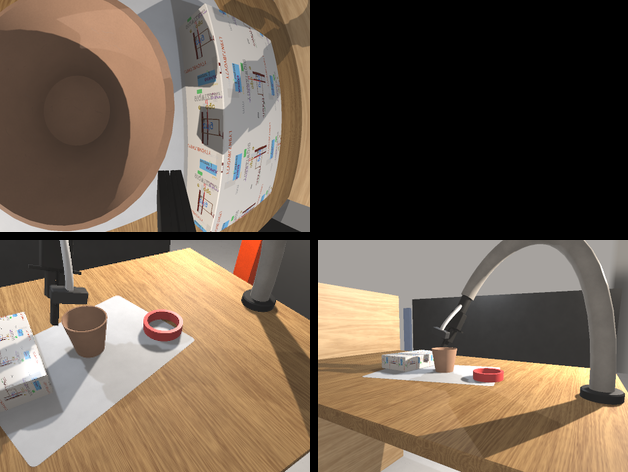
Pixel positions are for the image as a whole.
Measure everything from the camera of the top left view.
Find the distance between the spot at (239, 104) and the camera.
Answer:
10.0 centimeters, roughly.
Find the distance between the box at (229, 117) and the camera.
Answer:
9.5 centimeters, roughly.
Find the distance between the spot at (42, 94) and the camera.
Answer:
8.5 centimeters, roughly.
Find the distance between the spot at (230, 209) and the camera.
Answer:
10.3 centimeters, roughly.
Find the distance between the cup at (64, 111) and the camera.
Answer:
9.8 centimeters, roughly.
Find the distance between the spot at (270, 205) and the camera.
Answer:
24.7 centimeters, roughly.
